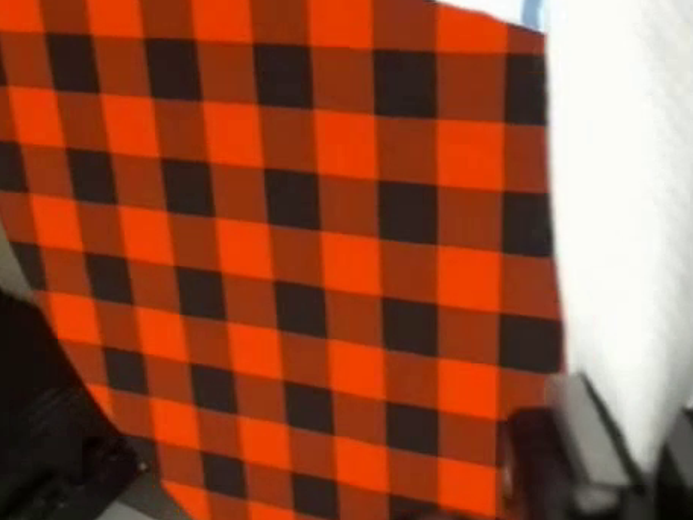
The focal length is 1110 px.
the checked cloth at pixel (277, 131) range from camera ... 0.711 m
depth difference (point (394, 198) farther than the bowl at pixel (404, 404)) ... Not in view
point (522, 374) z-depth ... 0.703 m
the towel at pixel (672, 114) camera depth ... 0.162 m
